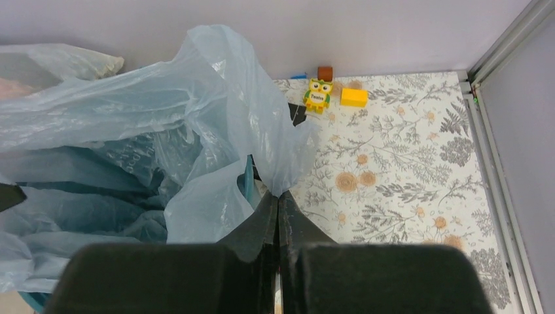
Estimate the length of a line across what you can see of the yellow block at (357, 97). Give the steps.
Real span ≈ 5.6 cm
Edges: (340, 96), (369, 99)
Span in pixels = √((369 − 340)² + (99 − 96)²) = 29 px
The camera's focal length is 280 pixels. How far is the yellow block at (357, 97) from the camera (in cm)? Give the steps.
Depth = focal length × real span / span in pixels = 280 × 5.6 / 29 = 54.1 cm
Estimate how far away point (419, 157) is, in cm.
53.1
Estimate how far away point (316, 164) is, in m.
0.55
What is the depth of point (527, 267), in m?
0.46
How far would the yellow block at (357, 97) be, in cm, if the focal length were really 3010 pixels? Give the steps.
Depth = focal length × real span / span in pixels = 3010 × 5.6 / 29 = 581.2 cm
